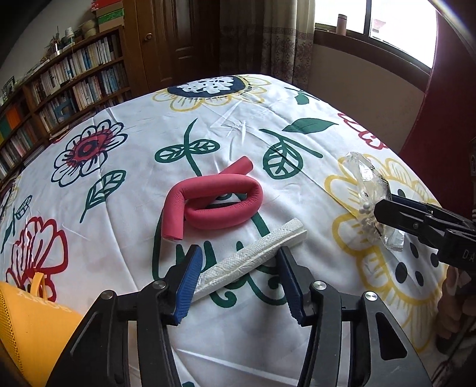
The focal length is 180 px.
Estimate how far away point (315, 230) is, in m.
0.135
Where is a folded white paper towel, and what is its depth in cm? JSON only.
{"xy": [256, 256], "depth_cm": 11.2}
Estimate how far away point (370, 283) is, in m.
0.108
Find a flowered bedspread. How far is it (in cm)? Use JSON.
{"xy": [134, 185], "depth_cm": 15.5}
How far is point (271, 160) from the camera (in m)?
0.181
